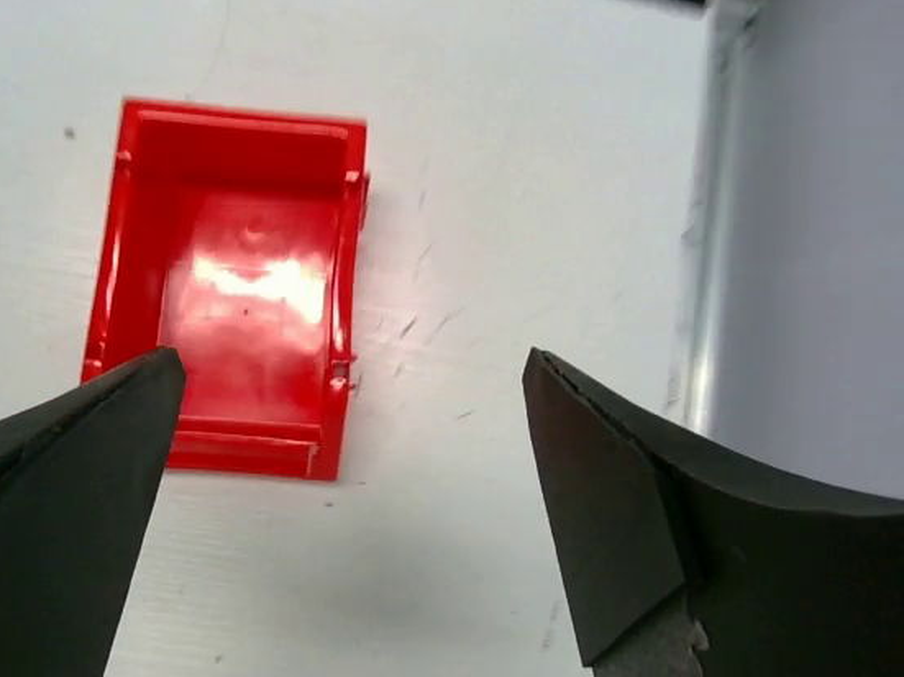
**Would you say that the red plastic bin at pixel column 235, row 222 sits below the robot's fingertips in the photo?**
No.

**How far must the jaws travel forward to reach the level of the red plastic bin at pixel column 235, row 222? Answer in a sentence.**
The approach-axis offset between the TCP and the red plastic bin at pixel column 235, row 222 is 0.199 m.

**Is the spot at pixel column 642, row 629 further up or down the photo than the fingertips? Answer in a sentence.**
In the photo, the spot at pixel column 642, row 629 appears further down.

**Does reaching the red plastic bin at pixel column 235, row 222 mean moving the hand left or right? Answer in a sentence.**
To grasp the red plastic bin at pixel column 235, row 222, the jaws have to slide left.

